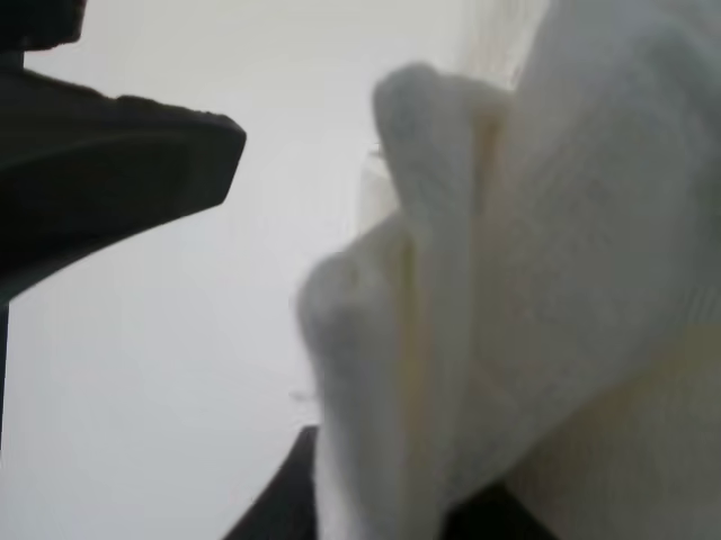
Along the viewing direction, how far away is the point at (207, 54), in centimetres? 38.5 centimetres
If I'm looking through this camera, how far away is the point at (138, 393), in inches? 17.4 inches
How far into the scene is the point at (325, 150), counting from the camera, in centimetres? 31.6 centimetres
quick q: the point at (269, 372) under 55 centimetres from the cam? Yes
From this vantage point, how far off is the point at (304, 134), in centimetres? 32.6 centimetres
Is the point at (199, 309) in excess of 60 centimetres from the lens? No
